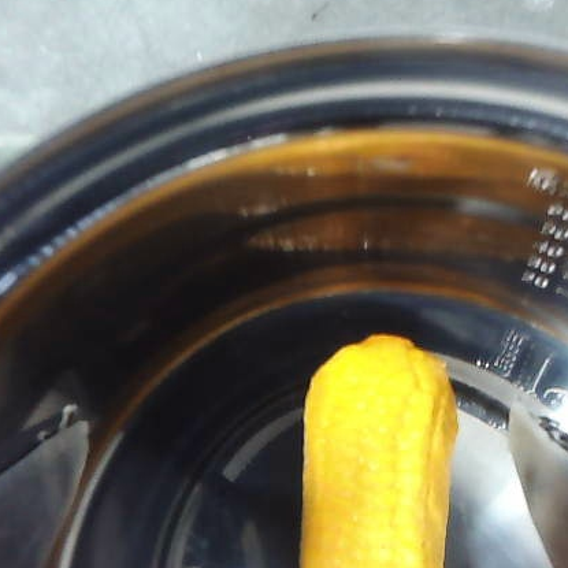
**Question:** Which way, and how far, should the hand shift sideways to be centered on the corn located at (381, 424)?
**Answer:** Right by 2.0 centimeters

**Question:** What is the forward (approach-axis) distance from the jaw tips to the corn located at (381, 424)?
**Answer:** 1.8 centimeters

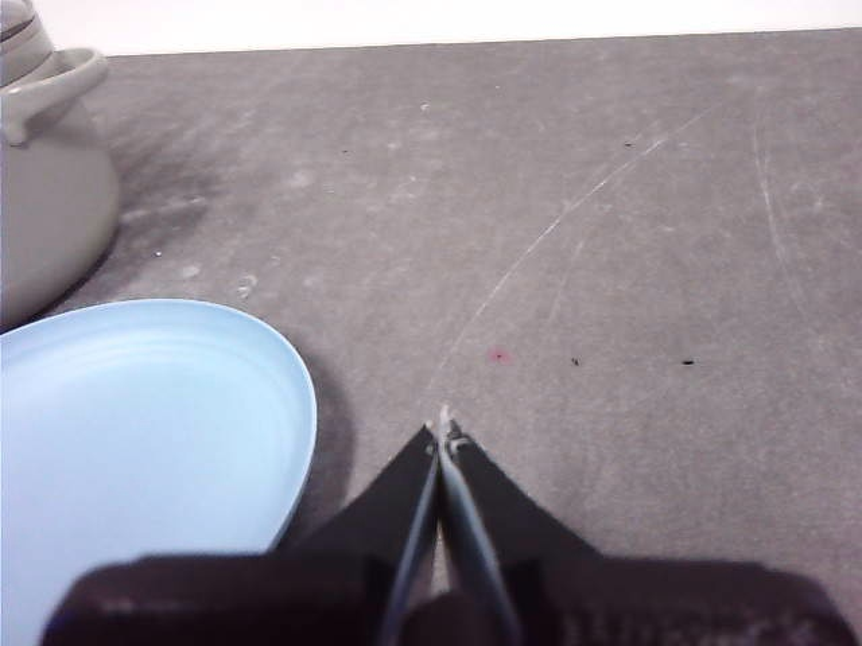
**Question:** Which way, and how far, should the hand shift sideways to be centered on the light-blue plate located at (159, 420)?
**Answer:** Left by 12.7 centimeters

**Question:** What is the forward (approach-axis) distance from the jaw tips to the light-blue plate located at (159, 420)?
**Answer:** 12.5 centimeters

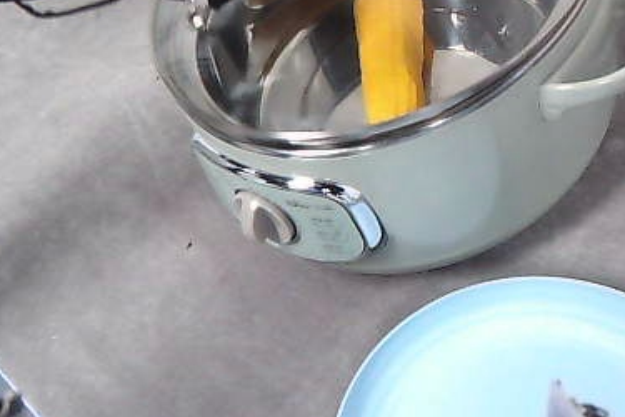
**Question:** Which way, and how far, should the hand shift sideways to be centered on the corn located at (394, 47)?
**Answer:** Right by 5.9 centimeters

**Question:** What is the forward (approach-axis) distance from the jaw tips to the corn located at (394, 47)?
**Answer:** 34.3 centimeters

